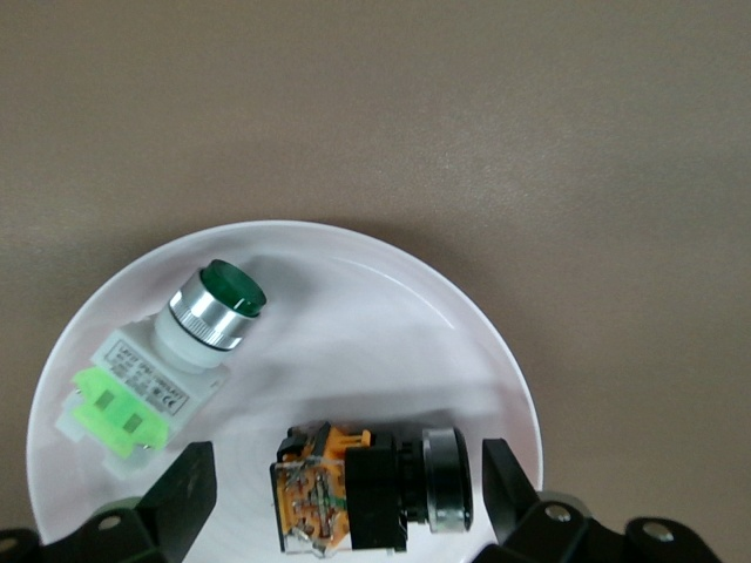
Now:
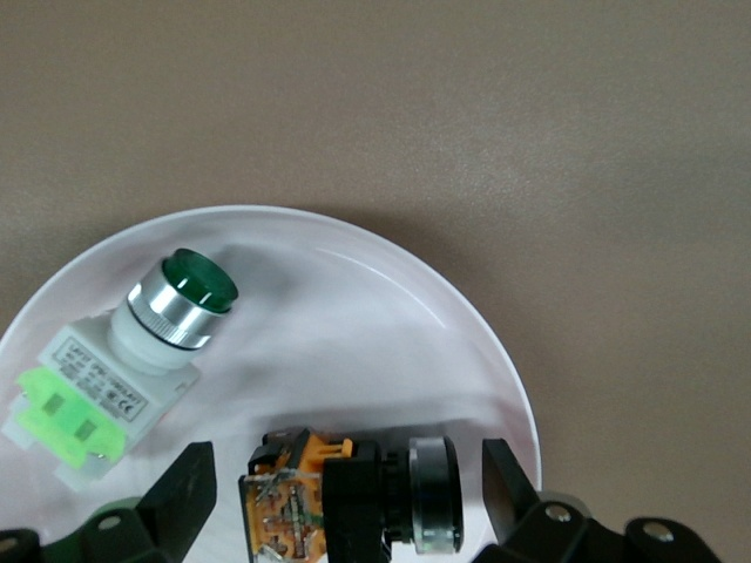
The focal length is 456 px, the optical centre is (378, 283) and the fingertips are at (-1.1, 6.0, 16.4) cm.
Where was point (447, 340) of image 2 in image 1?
[455, 340]
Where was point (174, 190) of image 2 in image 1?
[206, 207]
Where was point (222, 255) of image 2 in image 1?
[250, 264]
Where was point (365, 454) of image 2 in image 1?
[382, 444]
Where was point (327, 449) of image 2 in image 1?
[348, 440]
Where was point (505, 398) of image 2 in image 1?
[508, 391]
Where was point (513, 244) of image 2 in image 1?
[513, 251]
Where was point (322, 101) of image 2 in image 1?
[339, 125]
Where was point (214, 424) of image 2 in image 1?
[244, 418]
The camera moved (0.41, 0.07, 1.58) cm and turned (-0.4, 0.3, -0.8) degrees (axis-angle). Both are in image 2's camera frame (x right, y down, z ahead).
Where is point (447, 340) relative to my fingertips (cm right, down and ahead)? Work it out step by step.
Same point in image 1: (455, 340)
Lens distortion: small
Corrected for the turn = (455, 340) rotated by (0.4, -0.3, 0.8) degrees = (452, 338)
Parallax in x = 452 − 447 = 5 px, too small to triangulate
Estimated depth ≈ 15.3 cm
Right of the camera = (x − centre x) × depth ÷ focal length = (447 − 378) × 15.3 ÷ 456 = 2.3 cm
Down from the camera = (y − centre y) × depth ÷ focal length = (340 − 283) × 15.3 ÷ 456 = 1.9 cm
Offset = (right, down, depth) − fingertips = (2.3, 1.9, 15.3) − (-1.1, 6.0, 16.4) = (3.4, -4.1, -1.1) cm
Is that point where the fingertips would close? no
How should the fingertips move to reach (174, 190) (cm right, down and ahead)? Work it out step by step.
Same point in image 1: (206, 207)
Lens distortion: small
Corrected for the turn = (206, 207) rotated by (0.4, -0.3, 0.8) degrees = (204, 201)
Parallax in x = 204 − 174 = 30 px
Pixels from centre = 204 − 378 = -174 px
Depth = (focal length × move right − pixels from centre × move ahead) ÷ parallax = (456 × 0.41 − (-174) × 1.58) ÷ 30 = (186.96 − (-274.92)) ÷ 30 = 461.88 ÷ 30 = 15.4 cm
Right of the camera = (x − centre x) × depth ÷ focal length = (174 − 378) × 15.4 ÷ 456 = -6.9 cm
Down from the camera = (y − centre y) × depth ÷ focal length = (190 − 283) × 15.4 ÷ 456 = -3.1 cm
Offset = (right, down, depth) − fingertips = (-6.9, -3.1, 15.4) − (-1.1, 6.0, 16.4) = (-5.8, -9.1, -1.0) cm
Is that point where the fingertips would close? no
